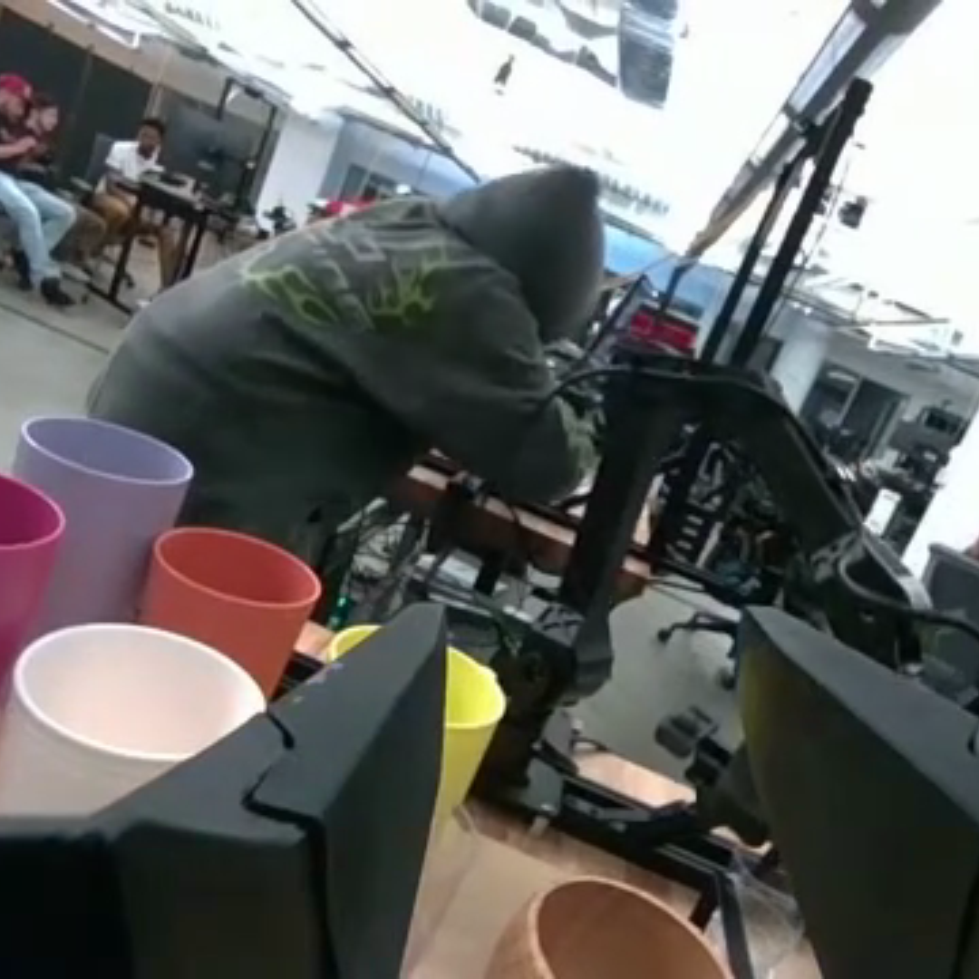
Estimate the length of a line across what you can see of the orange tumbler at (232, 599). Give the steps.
Real size: about 7.1 cm
Endpoints: (153, 560), (296, 632)
Apparent size = sqrt((296 - 153)^2 + (632 - 560)^2) = 160 px
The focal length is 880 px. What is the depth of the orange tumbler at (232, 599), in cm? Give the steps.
Depth = focal length * real size / apparent size = 880 * 7.1 / 160 = 39.0 cm
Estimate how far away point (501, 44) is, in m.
5.071
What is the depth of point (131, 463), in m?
0.439
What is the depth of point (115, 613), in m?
0.415
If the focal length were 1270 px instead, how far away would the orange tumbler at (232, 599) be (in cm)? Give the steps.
Depth = focal length * real size / apparent size = 1270 * 7.1 / 160 = 56.4 cm
